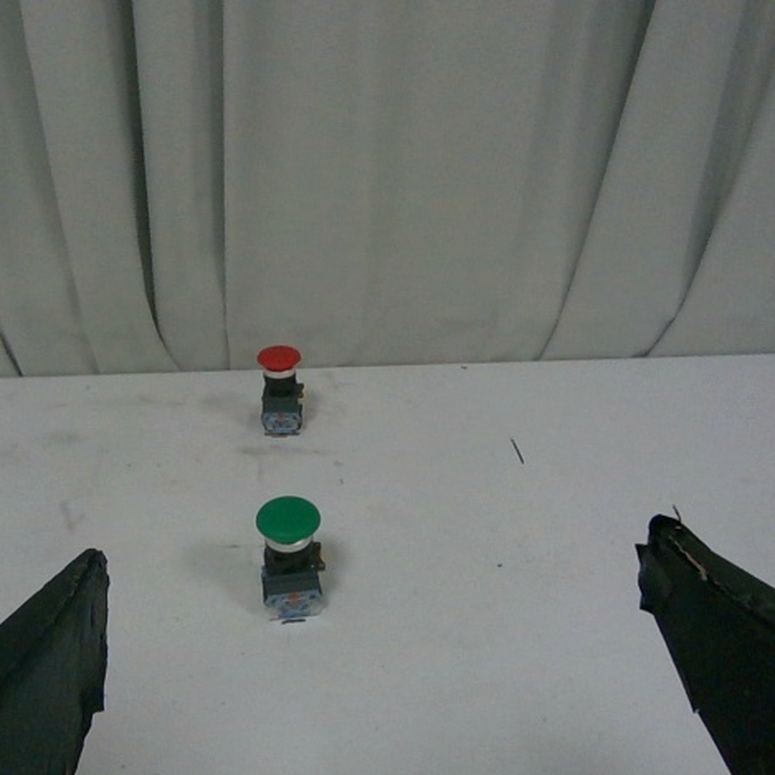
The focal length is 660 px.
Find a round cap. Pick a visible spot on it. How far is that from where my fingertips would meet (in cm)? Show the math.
Where the fingertips would meet: at (348, 552), depth ~ 10.0 cm
Round cap: at (286, 519), depth ~ 39.0 cm
Ahead = object depth - fingertip depth = 39.0 - 10.0 = 29.0 cm
Right of the fingertips ~ -1.4 cm
Down from the fingertips ~ 4.6 cm
Straight-line distance = sqrt(ahead**2 + right**2 + down**2) = sqrt(29.0**2 + (-1.4)**2 + 4.6**2) = 29.4 cm
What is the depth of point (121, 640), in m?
0.413
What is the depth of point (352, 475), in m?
0.551
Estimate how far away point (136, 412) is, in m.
0.646
